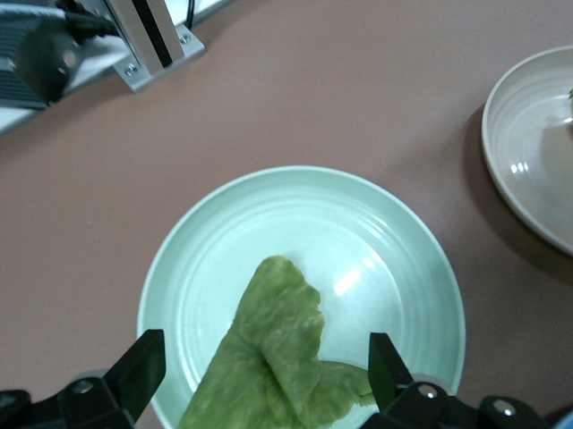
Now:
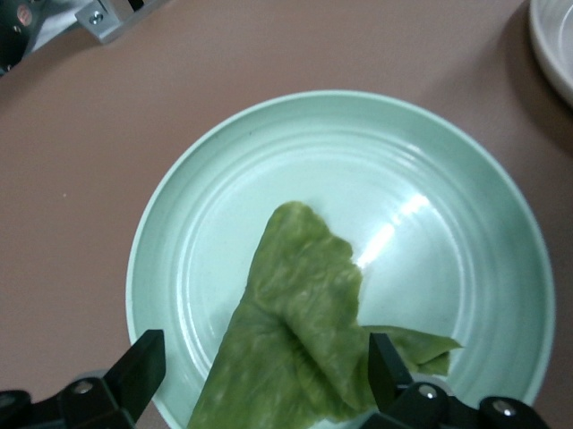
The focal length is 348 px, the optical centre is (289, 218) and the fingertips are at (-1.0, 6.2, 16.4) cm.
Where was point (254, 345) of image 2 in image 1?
[235, 368]
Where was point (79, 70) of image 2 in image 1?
[111, 113]
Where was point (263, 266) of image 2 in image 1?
[249, 305]
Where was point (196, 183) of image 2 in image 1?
[202, 229]
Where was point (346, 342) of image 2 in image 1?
[306, 373]
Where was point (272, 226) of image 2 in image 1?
[259, 273]
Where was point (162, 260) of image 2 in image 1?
[169, 290]
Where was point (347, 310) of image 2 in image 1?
[310, 347]
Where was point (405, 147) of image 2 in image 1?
[372, 217]
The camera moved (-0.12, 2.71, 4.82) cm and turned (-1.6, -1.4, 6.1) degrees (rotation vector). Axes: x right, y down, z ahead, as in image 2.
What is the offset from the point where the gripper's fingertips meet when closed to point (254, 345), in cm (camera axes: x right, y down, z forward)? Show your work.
Same point in image 1: (235, 368)
Lens distortion: small
Corrected for the turn = (235, 368) rotated by (1.6, 1.4, -6.1) degrees = (260, 361)
Shift in y = 361 − 345 = 16 px
Pixels from centre = 361 − 218 = 143 px
Depth = (focal length × move down − pixels from centre × move ahead) / shift = (348 × 2.71 − 143 × 4.82) / 16 = (943.08 − 689.26) / 16 = 253.82 / 16 = 15.9 cm
Right of the camera = (x − centre x) × depth / focal length = (254 − 289) × 15.9 / 348 = -1.6 cm
Down from the camera = (y − centre y) × depth / focal length = (345 − 218) × 15.9 / 348 = 5.8 cm
Offset = (right, down, depth) − fingertips = (-1.6, 5.8, 15.9) − (-1.0, 6.2, 16.4) = (-0.6, -0.4, -0.5) cm
Between the fingers? yes
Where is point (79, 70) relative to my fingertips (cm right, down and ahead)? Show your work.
Same point in image 1: (111, 113)
Lens distortion: small
Corrected for the turn = (111, 113) rotated by (1.6, 1.4, -6.1) degrees = (110, 123)
Shift in y = 123 − 70 = 53 px
Pixels from centre = 123 − 218 = -95 px
Depth = (focal length × move down − pixels from centre × move ahead) / shift = (348 × 2.71 − (-95) × 4.82) / 53 = (943.08 − (-457.9)) / 53 = 1400.98 / 53 = 26.4 cm
Right of the camera ≈ -16.1 cm
Down from the camera ≈ -11.4 cm
Offset = (right, down, depth) − fingertips = (-16.1, -11.4, 26.4) − (-1.0, 6.2, 16.4) = (-15.1, -17.6, 10.0) cm
Between the fingers? no
